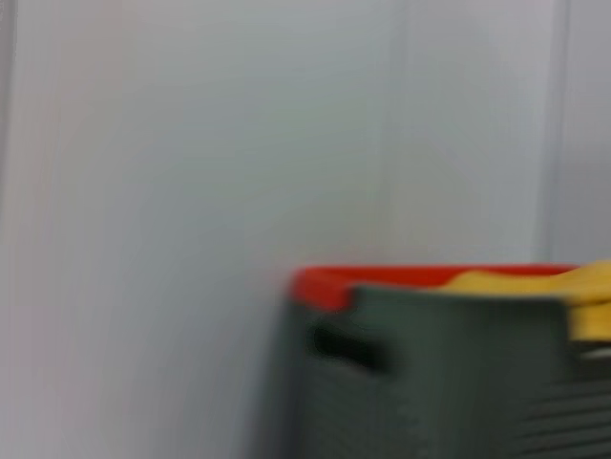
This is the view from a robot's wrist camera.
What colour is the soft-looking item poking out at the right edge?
Yellow
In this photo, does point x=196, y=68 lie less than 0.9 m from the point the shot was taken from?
yes
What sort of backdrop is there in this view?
There is a plain, pale grey-white panelled surface, like a wall or cupboard doors.
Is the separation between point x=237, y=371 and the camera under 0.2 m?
no
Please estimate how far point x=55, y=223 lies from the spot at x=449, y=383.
Close to 0.285 m.
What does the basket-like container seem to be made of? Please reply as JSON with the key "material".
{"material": "plastic"}
